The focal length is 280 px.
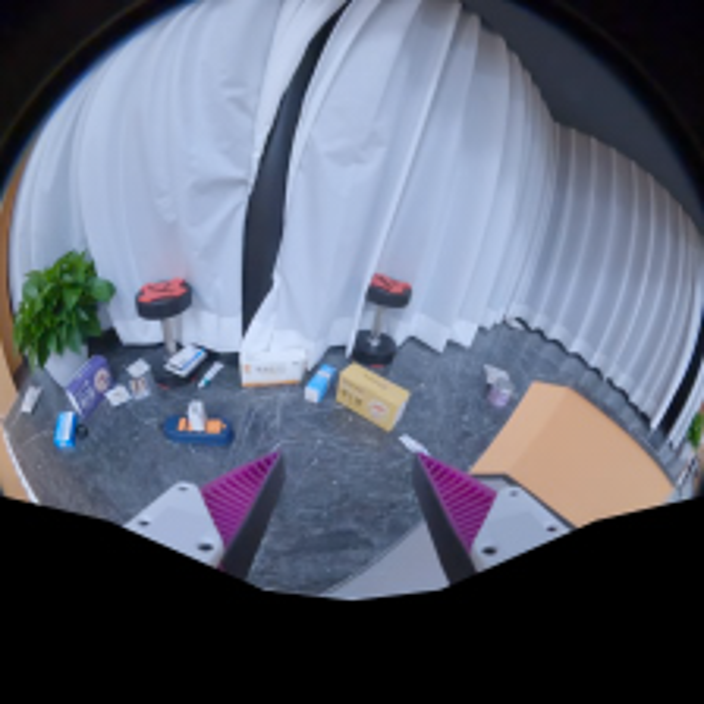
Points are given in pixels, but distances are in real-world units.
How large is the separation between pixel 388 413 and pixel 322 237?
44.6cm

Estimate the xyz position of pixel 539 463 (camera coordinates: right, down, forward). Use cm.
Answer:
(116.6, 70.4, 130.8)

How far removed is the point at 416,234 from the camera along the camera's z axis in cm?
78.3

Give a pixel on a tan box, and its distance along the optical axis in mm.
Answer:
(372, 397), 665 mm

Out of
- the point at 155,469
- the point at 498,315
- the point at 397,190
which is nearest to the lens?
the point at 155,469

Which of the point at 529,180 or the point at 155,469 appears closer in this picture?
the point at 155,469

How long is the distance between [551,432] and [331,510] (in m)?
1.399

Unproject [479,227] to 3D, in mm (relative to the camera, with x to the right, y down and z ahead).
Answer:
(417, -404, 769)

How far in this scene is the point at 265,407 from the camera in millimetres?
678

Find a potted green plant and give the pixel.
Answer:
[64, 306]

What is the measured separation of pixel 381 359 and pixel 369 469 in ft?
1.381

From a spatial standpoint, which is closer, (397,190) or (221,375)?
(397,190)

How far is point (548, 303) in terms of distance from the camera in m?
1.449

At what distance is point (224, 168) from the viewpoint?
428 mm

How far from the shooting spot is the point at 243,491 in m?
0.104

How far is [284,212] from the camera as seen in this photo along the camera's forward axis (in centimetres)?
58.4

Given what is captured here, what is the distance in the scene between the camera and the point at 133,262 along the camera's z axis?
0.530 m

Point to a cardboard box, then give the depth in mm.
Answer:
[573,447], 1123 mm

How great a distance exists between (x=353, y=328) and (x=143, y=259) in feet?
2.190

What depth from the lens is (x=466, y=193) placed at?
72.6cm
